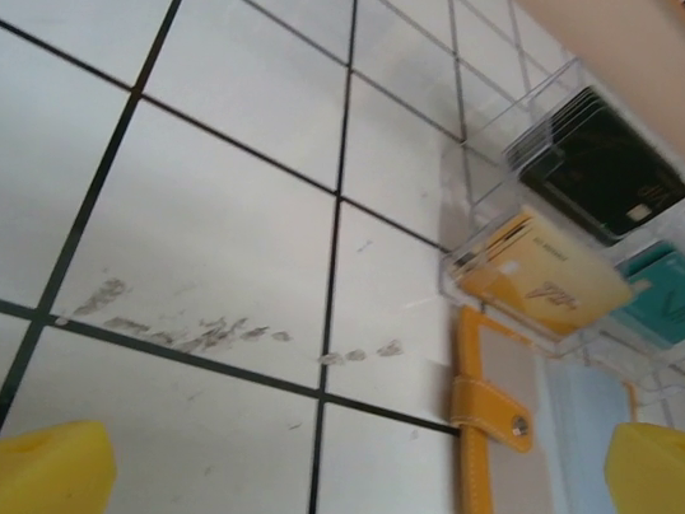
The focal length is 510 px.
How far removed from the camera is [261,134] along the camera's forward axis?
0.769ft

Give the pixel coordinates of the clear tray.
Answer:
[483,190]

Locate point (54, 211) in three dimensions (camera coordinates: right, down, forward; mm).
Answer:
(-93, -15, 163)

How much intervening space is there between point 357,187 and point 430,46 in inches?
7.33

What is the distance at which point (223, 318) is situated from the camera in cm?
18.3

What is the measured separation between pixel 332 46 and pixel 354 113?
0.049 metres

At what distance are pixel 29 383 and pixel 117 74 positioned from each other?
124 mm

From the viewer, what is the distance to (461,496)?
0.212 metres

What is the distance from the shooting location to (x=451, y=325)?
0.256 meters

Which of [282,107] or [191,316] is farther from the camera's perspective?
[282,107]

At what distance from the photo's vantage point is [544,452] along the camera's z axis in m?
0.242

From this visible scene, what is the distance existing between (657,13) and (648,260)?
46.2cm

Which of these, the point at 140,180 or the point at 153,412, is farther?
the point at 140,180

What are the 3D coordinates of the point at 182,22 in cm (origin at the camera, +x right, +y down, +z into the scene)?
(-7.4, -10.9, 23.5)

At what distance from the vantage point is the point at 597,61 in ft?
2.076

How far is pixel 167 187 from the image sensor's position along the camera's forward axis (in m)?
0.192

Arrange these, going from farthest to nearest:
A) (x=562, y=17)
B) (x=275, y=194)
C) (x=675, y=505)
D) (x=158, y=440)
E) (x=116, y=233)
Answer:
(x=562, y=17) → (x=275, y=194) → (x=116, y=233) → (x=158, y=440) → (x=675, y=505)

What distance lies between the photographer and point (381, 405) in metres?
0.208
